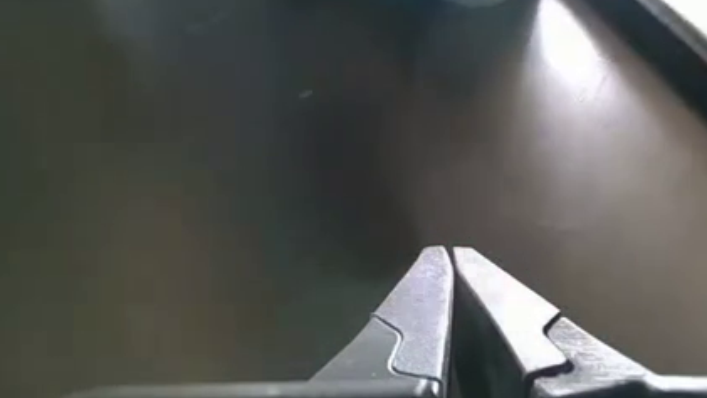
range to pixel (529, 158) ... 264 millimeters
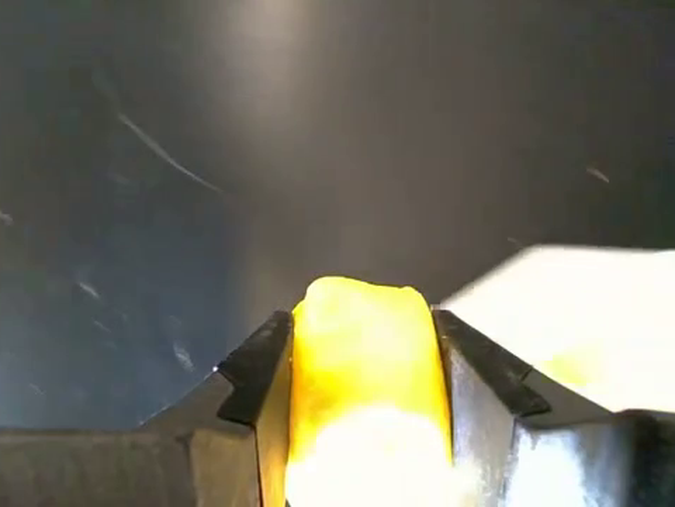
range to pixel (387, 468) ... 83 millimeters
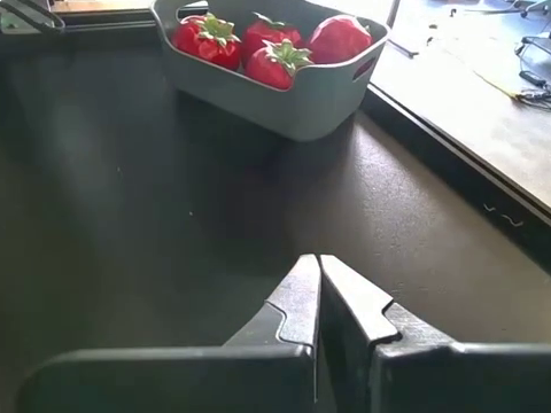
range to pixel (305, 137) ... 339 millimeters
